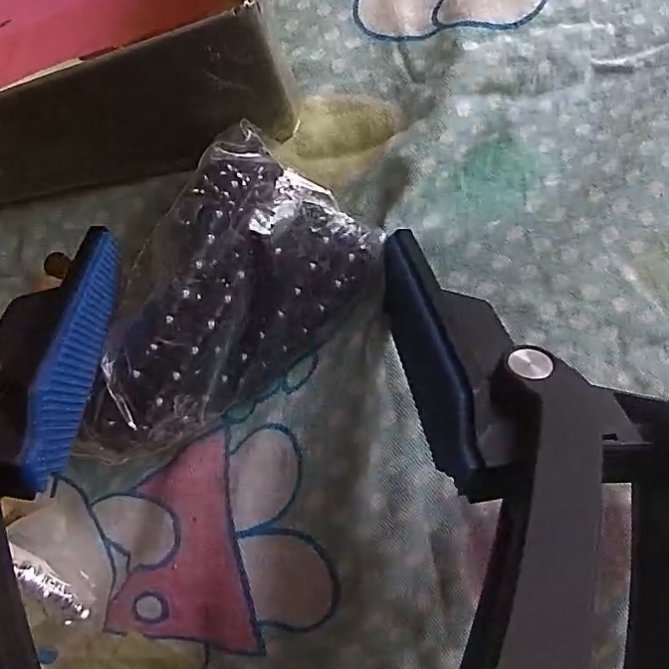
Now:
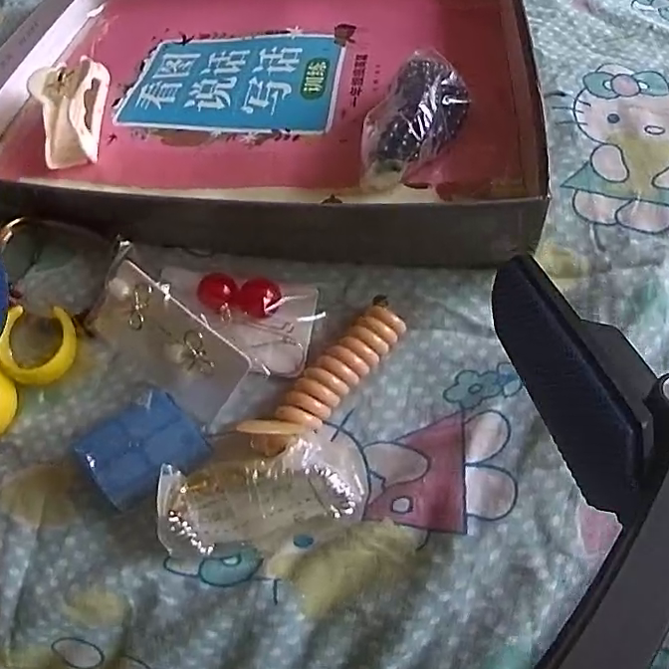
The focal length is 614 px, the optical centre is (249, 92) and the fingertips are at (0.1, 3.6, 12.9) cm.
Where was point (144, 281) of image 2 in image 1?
out of view
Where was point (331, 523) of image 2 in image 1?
[65, 632]
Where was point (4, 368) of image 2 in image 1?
out of view
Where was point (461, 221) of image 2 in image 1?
[142, 88]
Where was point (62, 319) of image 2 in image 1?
out of view
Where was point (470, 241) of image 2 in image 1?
[166, 120]
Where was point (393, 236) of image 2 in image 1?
[65, 143]
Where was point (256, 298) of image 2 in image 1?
out of view
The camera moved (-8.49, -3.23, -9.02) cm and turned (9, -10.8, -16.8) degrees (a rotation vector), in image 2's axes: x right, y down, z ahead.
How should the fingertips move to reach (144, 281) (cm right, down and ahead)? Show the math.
In image 1: out of view, so can't triangulate
Estimated depth ≈ 22.2 cm
Right of the camera ≈ -4.0 cm
Down from the camera ≈ 7.1 cm
Offset = (right, down, depth) - fingertips = (-4.0, 7.1, 22.2) - (0.1, 3.6, 12.9) = (-4.1, 3.5, 9.3) cm
Would the fingertips close on that exact spot? no
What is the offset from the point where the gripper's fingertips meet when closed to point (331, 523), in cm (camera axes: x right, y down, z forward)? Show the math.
In image 1: (65, 632)
Lens distortion: too large to triangulate
Estimated depth ≈ 16.8 cm
Right of the camera ≈ 2.7 cm
Down from the camera ≈ 14.5 cm
Offset = (right, down, depth) - fingertips = (2.7, 14.5, 16.8) - (0.1, 3.6, 12.9) = (2.6, 10.9, 3.9) cm
Would the fingertips close on that exact spot? no
